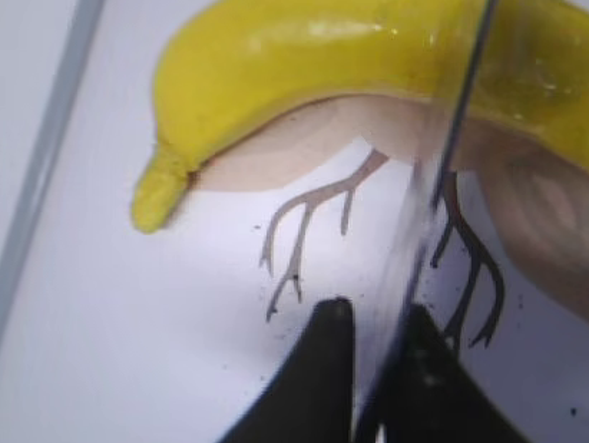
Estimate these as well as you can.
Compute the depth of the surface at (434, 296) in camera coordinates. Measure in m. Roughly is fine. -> 0.18 m.
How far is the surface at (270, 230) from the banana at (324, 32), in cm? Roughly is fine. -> 6 cm.
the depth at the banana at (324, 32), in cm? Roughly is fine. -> 15 cm.
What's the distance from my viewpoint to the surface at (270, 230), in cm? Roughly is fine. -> 19 cm.
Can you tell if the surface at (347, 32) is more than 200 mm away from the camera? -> No.
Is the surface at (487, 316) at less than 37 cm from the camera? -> Yes.
